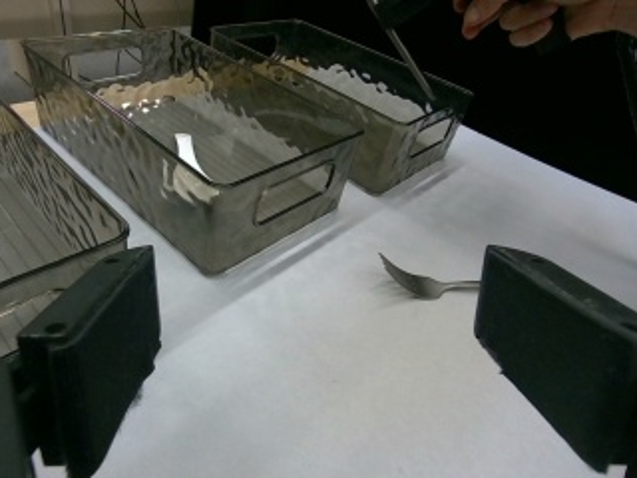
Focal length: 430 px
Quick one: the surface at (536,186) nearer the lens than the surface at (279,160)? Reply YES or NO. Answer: NO
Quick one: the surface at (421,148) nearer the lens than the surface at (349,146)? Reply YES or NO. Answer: NO
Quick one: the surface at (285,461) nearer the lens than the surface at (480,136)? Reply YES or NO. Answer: YES
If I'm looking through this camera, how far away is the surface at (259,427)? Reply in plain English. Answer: Looking through the camera, the surface at (259,427) is about 22.2 cm away.
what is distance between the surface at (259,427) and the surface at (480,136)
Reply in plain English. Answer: The distance separating the surface at (259,427) and the surface at (480,136) is roughly 49.9 cm.
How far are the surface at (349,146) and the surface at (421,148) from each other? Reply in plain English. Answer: distance from the surface at (349,146) to the surface at (421,148) is roughly 12.8 cm
